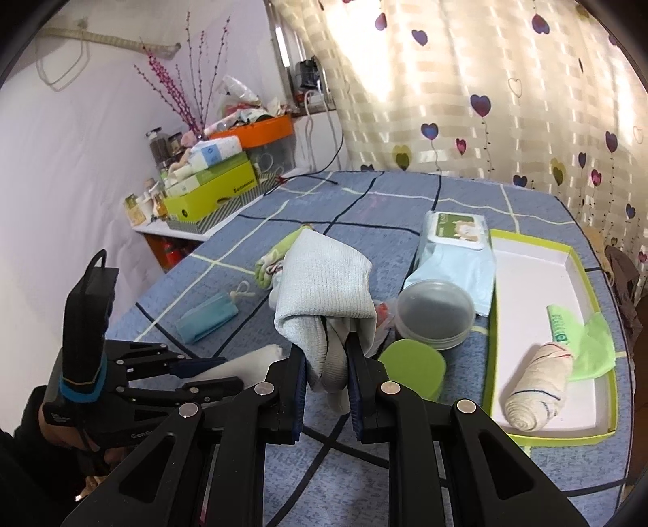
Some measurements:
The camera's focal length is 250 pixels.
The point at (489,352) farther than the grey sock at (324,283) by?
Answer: 7.9 cm
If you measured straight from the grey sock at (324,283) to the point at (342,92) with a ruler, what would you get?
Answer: 65.5 cm
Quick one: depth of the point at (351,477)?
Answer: 14.4 cm
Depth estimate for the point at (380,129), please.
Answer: 59.8 cm
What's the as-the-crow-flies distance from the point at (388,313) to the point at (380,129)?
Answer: 58.9 cm
